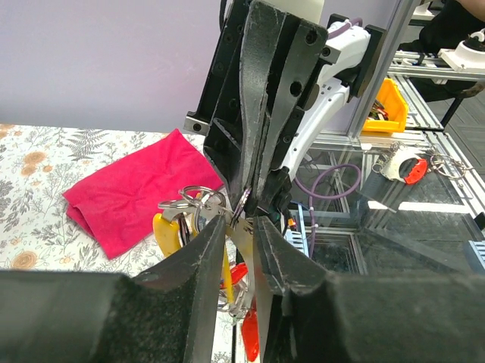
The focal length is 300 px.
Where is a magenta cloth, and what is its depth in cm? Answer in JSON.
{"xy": [114, 203], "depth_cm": 56.5}
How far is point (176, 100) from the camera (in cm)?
75.0
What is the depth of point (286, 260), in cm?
8.8
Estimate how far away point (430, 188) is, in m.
0.693
